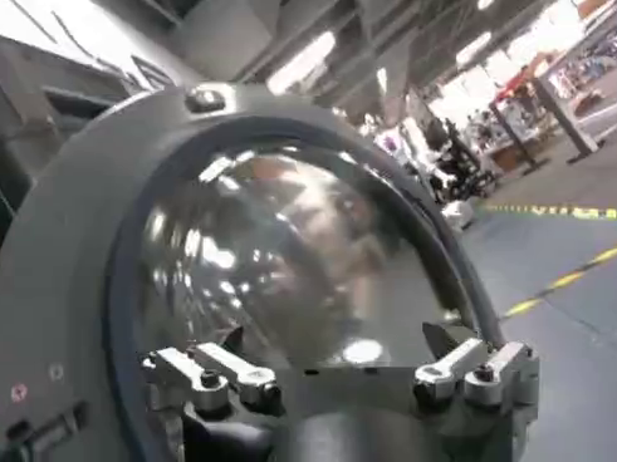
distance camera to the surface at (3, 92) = 43.8 centimetres
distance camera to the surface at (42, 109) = 46.6 centimetres
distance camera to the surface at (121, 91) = 67.7 centimetres
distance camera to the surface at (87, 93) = 57.7 centimetres
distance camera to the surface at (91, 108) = 56.6 centimetres
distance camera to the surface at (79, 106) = 54.4 centimetres
